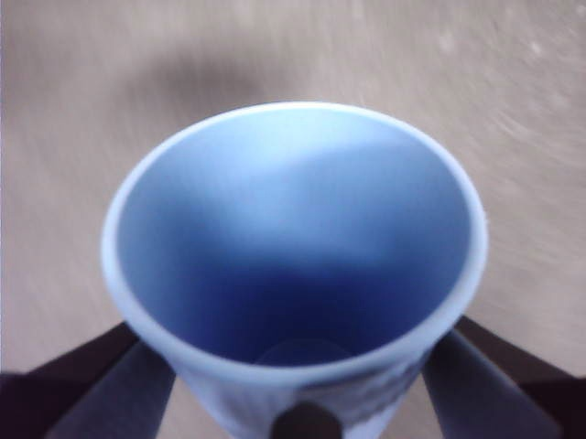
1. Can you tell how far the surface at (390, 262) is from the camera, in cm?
Its depth is about 12.8 cm.
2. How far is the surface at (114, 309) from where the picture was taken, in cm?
Its depth is about 20.3 cm.
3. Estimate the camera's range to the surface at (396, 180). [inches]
Somewhere near 4.5 in.
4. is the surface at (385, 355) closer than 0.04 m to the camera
nope
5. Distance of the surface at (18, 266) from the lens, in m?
0.198 m.
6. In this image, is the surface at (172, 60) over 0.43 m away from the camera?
nope
